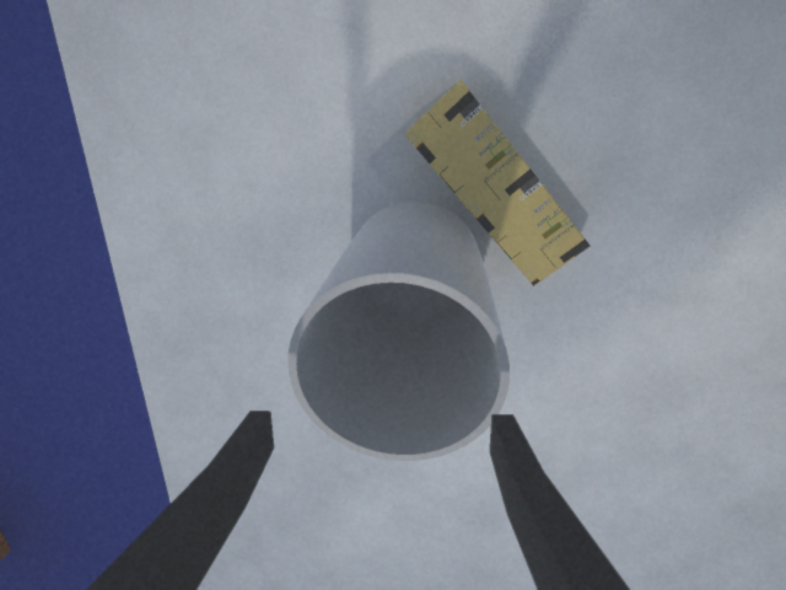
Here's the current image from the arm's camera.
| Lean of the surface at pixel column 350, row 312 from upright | 1 degree |
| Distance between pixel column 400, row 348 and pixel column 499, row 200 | 11.1 centimetres |
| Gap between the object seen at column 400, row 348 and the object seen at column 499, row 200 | 0.9 centimetres |
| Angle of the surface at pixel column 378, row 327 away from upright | 1 degree |
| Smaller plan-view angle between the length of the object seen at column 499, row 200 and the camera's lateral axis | 47 degrees |
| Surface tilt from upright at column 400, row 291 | 90 degrees |
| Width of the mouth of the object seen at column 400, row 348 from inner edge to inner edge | 8.6 centimetres |
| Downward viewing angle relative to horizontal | 65 degrees |
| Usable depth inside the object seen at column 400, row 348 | 13.1 centimetres |
